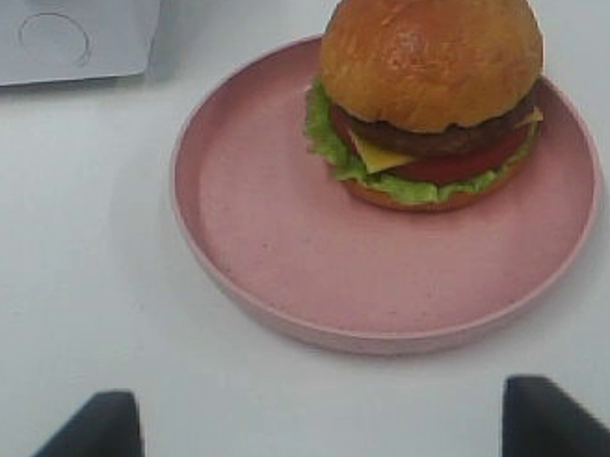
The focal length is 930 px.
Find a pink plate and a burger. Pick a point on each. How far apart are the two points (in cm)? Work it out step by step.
Pink plate: at (337, 272), depth: about 44.1 cm
Burger: at (424, 117), depth: about 41.7 cm
Gap across the image: about 8.1 cm
Depth gap = 44.1 - 41.7 = 2.4 cm
Straight-line distance = sqrt(gap across the image^2 + depth gap^2) = sqrt(8.1^2 + 2.4^2) = 8.4 cm
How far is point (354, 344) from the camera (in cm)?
39.9
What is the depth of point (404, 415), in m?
0.40
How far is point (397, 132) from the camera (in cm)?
42.8
